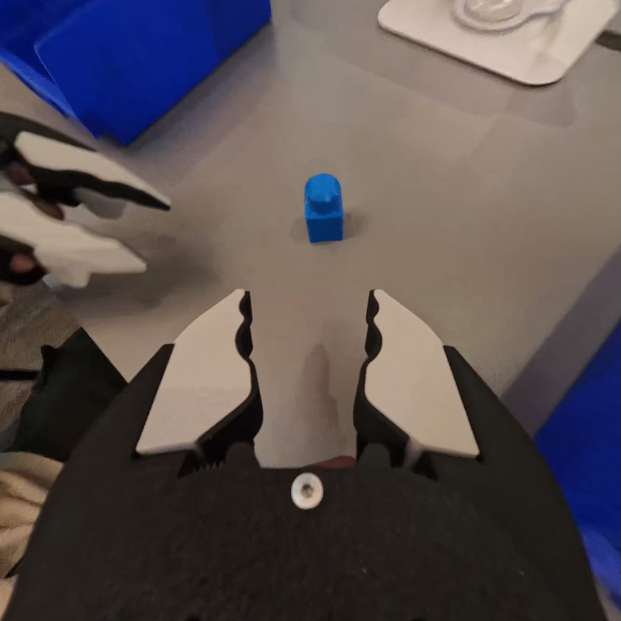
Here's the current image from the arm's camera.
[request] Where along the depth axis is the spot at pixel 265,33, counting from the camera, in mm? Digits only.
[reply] 344
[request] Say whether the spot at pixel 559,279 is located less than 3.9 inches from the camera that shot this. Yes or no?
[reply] no
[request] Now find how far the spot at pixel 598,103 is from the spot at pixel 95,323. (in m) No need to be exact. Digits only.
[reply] 0.54
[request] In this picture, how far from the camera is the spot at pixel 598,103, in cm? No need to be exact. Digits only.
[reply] 26
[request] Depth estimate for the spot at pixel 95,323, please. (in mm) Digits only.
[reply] 250
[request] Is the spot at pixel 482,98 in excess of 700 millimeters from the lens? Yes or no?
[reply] no
